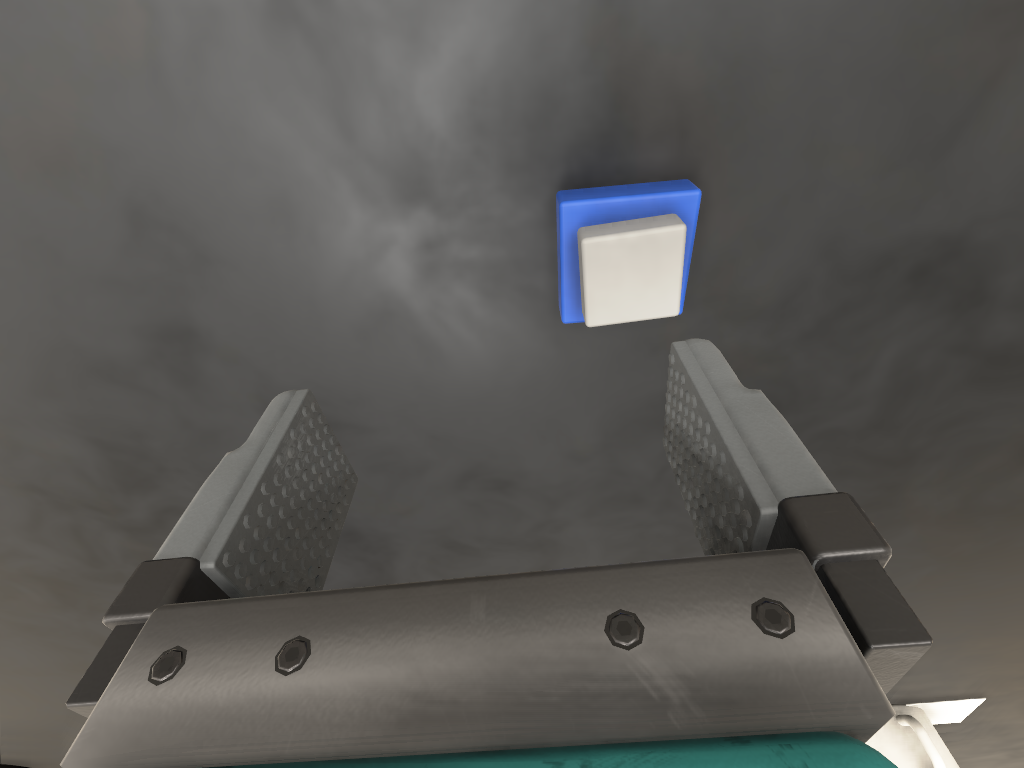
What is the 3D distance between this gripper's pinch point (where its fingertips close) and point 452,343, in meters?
0.12

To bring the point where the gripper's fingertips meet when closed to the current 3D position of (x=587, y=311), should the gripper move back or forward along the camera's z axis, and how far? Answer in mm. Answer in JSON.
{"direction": "forward", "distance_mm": 62}

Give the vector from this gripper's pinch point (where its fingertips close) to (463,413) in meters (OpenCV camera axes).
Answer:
(-0.024, 0.008, 0.141)

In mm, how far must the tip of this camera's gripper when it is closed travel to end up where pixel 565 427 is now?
154

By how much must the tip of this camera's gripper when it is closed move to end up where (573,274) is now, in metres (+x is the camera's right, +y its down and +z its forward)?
(0.031, -0.057, 0.068)

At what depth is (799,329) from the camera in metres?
0.24

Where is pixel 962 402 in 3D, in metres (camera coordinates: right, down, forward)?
(0.265, 0.011, 0.269)

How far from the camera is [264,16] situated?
158 mm

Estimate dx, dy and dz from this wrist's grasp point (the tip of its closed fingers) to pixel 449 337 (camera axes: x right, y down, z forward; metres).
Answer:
(-0.028, -0.034, 0.108)

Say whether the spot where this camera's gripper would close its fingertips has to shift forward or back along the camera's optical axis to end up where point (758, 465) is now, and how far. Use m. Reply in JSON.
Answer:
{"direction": "back", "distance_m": 0.050}

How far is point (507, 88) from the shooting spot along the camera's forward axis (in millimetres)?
172

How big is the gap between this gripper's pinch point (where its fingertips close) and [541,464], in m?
0.18

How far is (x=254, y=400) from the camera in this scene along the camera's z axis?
26.5cm

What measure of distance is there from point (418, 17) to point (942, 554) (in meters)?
0.51

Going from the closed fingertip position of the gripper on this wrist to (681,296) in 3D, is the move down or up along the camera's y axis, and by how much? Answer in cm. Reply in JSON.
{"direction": "up", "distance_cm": 4.9}

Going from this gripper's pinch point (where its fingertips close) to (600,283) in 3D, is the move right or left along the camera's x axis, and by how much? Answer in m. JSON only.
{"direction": "right", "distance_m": 0.040}

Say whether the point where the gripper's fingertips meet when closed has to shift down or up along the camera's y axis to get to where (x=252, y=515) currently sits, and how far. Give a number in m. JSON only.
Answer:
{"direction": "down", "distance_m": 0.017}

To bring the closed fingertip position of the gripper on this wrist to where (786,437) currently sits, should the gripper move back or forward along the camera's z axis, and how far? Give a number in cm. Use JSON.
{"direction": "back", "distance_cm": 4.6}

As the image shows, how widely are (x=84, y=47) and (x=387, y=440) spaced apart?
8.31 inches

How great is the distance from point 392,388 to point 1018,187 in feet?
0.99
